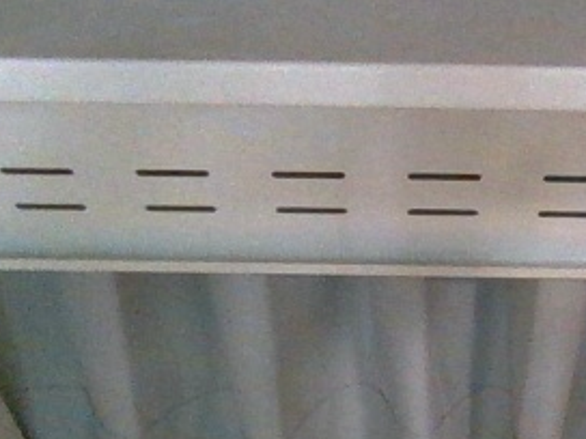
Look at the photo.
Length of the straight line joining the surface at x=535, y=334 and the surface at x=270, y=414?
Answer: 23.7 cm
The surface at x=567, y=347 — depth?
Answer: 66.1 cm
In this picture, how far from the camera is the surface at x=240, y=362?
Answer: 71.6 cm
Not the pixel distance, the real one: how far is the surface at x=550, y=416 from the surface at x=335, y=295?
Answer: 21.0 cm
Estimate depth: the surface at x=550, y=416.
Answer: 69.2 cm
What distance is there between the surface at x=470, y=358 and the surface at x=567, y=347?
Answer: 9.4 cm
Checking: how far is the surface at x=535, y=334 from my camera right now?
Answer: 65.8 cm
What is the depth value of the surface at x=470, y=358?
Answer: 72.6 cm
